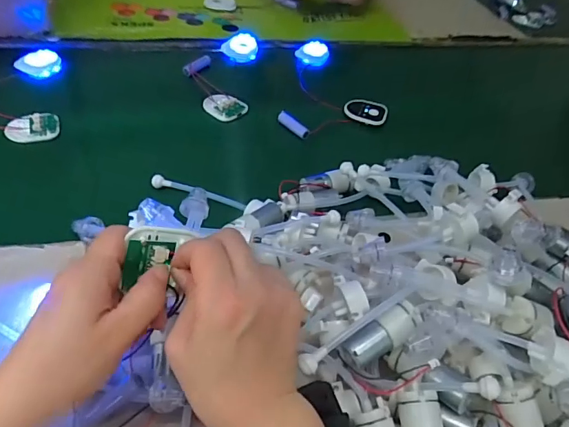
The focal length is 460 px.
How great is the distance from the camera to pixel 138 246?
27.6cm

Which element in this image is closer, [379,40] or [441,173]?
[441,173]

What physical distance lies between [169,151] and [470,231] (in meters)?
0.539

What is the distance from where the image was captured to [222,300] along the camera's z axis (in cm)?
22.8

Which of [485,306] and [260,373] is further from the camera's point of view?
[485,306]

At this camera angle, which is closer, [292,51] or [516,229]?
[516,229]

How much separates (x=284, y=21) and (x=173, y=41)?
8.81 inches

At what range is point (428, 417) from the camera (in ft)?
0.977

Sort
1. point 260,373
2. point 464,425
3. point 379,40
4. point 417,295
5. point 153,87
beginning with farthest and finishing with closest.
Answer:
1. point 379,40
2. point 153,87
3. point 417,295
4. point 464,425
5. point 260,373

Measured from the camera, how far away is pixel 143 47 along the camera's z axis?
2.373 feet

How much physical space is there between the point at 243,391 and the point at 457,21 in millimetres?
896

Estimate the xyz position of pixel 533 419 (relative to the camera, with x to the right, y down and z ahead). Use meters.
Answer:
(0.161, 0.134, 0.296)

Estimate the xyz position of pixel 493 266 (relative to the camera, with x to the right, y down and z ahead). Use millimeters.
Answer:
(149, 38, 327)

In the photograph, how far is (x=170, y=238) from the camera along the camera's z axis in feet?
0.936

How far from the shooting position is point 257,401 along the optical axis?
0.235 metres

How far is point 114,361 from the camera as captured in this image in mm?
244

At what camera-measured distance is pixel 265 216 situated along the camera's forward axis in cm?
43.2

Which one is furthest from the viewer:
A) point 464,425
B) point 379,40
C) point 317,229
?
point 379,40

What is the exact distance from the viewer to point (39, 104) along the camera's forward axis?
657 mm

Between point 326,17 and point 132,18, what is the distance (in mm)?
352

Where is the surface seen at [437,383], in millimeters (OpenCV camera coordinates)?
(107, 119, 320)

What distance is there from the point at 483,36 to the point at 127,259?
0.851 meters

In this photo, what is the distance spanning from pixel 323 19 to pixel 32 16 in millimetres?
488
